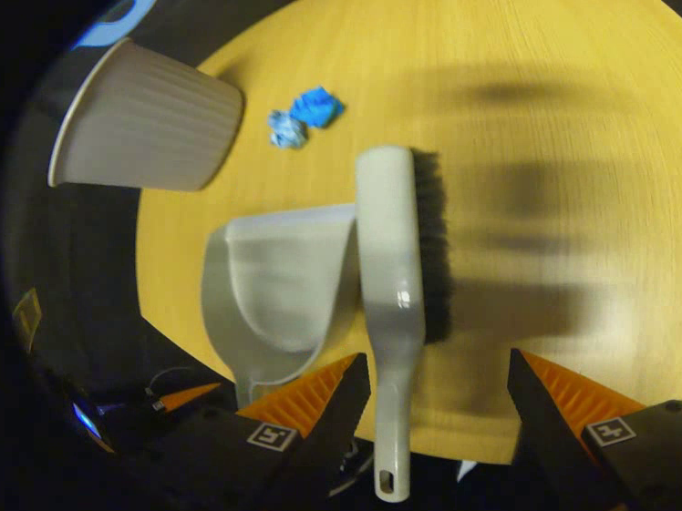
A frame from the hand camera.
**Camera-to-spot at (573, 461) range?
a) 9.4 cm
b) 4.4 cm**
b

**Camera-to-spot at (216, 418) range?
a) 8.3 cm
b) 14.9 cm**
a

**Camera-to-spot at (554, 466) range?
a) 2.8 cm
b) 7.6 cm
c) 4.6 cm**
c

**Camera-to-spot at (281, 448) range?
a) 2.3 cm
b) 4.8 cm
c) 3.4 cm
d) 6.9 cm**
d

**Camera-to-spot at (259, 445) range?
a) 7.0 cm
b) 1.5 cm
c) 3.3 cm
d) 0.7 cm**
a

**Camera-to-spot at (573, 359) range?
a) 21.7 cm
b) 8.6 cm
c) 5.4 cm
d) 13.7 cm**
d

